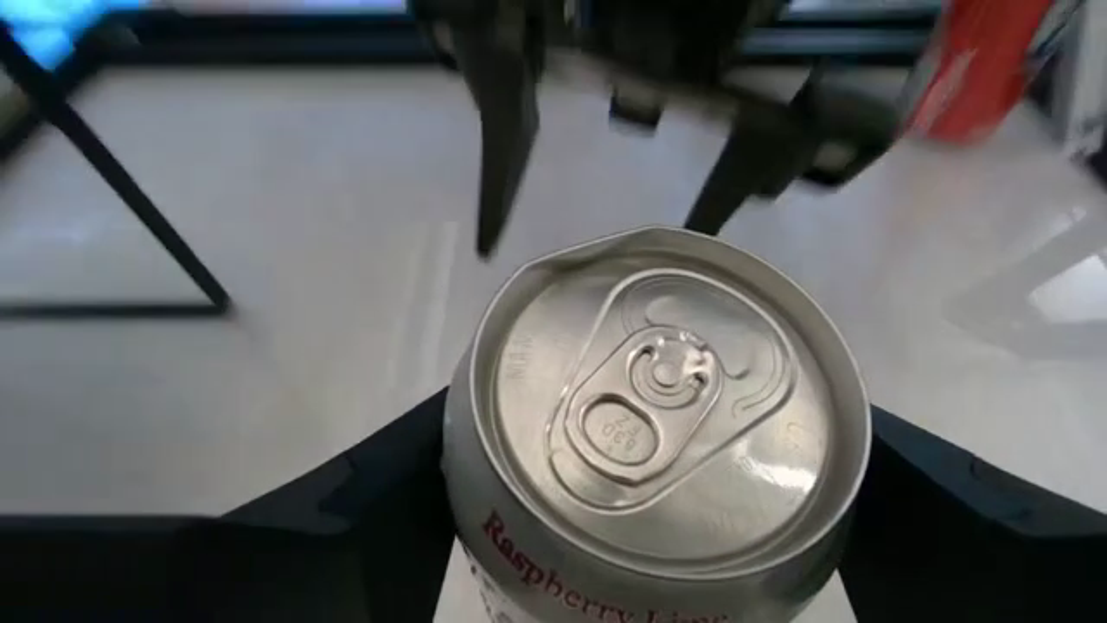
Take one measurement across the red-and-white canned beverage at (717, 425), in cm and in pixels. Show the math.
Real span ≈ 5.8 cm
Opposite edges: (447, 425), (869, 425)
Apparent span = 869 - 447 = 422 px
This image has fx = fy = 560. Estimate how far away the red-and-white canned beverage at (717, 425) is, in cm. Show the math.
Depth = focal length · real span / apparent span = 560 · 5.8 / 422 = 7.7 cm
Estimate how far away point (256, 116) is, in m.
0.42
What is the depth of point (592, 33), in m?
0.20
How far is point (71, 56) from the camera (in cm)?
44.9
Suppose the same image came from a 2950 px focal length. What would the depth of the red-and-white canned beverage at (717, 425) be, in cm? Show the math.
Depth = focal length · real span / apparent span = 2950 · 5.8 / 422 = 40.5 cm
